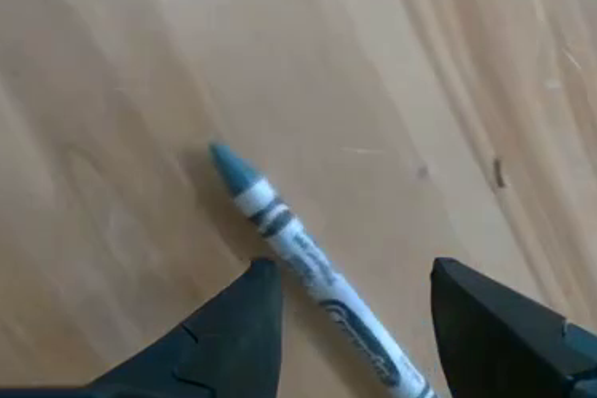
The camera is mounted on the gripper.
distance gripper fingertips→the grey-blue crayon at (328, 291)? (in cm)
Close to 1.6 cm.
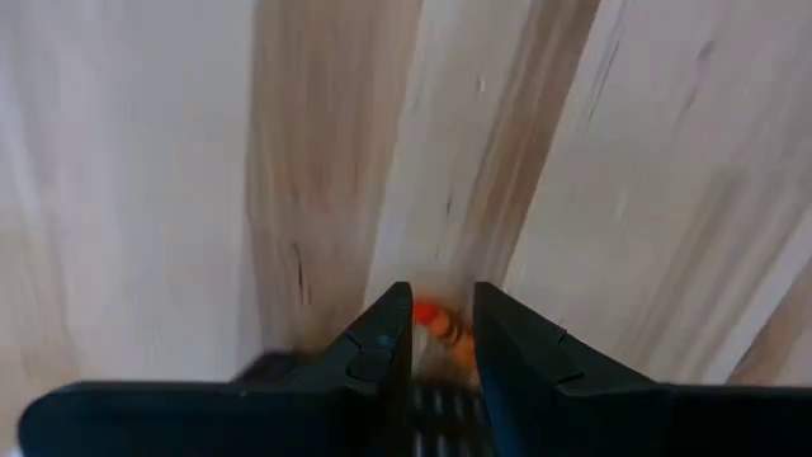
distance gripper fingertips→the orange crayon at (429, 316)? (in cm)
Close to 3.0 cm.
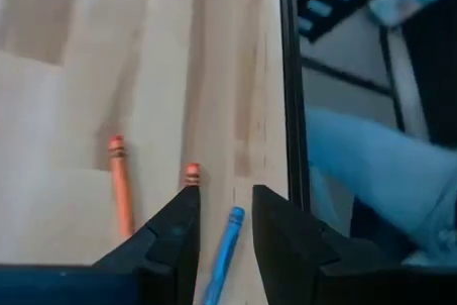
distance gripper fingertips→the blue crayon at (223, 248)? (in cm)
Close to 12.0 cm.
